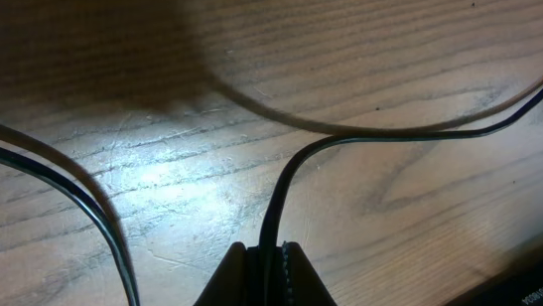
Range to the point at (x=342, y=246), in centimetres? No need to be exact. about 19 centimetres
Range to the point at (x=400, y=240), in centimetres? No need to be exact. about 21 centimetres
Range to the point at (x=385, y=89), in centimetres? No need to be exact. about 15 centimetres
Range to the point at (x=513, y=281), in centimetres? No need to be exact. about 30 centimetres
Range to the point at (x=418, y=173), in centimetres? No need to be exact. about 19 centimetres
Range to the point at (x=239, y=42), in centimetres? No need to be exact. about 12 centimetres
